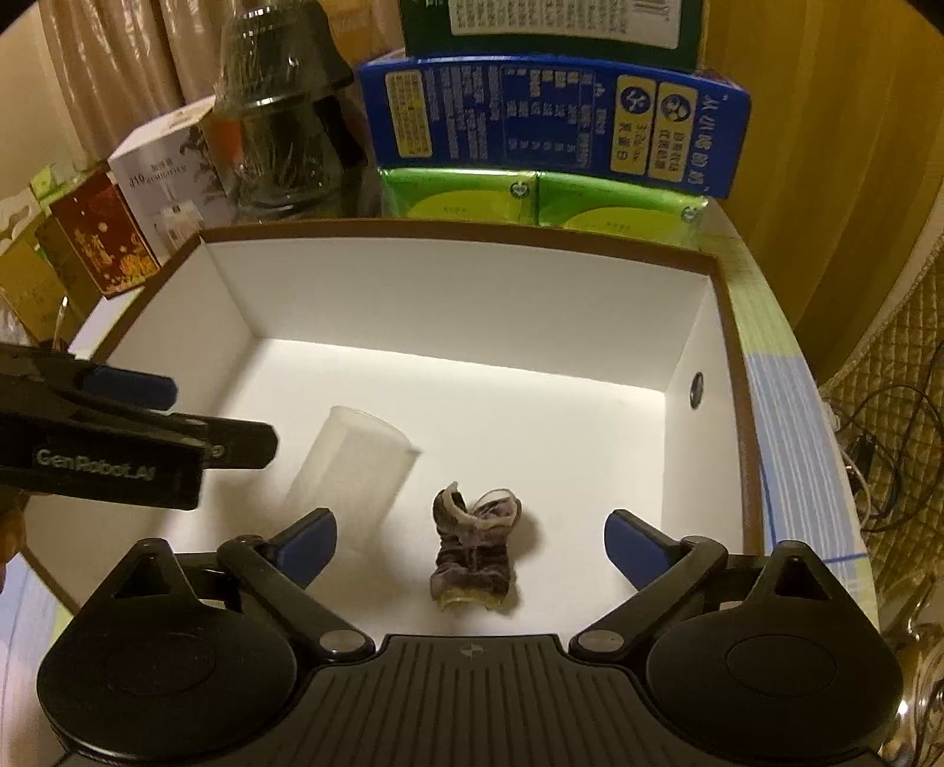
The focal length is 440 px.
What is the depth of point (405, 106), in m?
0.27
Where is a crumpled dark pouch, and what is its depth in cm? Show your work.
Pixel: (475, 546)
Opposite edges: (472, 604), (477, 499)
Apparent size = sqrt((477 - 472)**2 + (604 - 499)**2) = 105 px
Physical size ~ 5.1 cm
Depth = focal length * physical size / apparent size = 440 * 5.1 / 105 = 21.4 cm
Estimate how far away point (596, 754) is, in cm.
3.6
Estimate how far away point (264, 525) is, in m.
0.25
